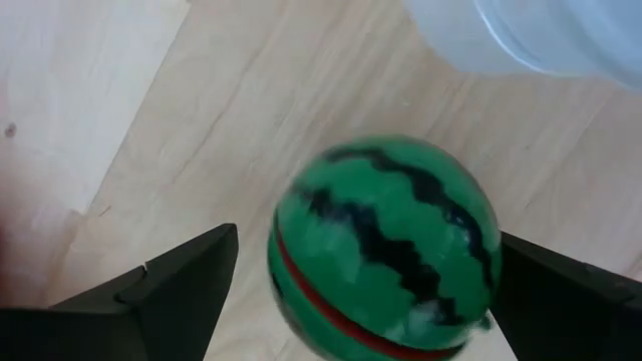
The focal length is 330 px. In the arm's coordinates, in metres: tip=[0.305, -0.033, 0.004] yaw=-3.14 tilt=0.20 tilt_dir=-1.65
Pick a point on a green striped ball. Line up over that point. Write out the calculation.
Green striped ball: at (386, 241)
Where the gripper would land: (353, 240)
Error right in the picture ≈ 0.003 m
Error up in the picture ≈ 0.012 m
Picture right, in the arm's axes = (cos(yaw), sin(yaw)) = (cos(-3.14), sin(-3.14)) = (-1.000, -0.002)
Picture up, in the arm's axes = (-sin(yaw), cos(yaw)) = (0.002, -1.000)
Move = error right × picture right + error up × picture up = 0.003 × (-1.000, -0.002) + 0.012 × (0.002, -1.000) = (-0.003, -0.012) m
Target = tip + move = (0.305, -0.033) + (-0.003, -0.012) = (0.302, -0.045) m
Distance to move = √((-0.003)² + (-0.012)²) = 0.012 m
Lined up before the move (within 0.02 m)? 0.012 < 0.02, so yes
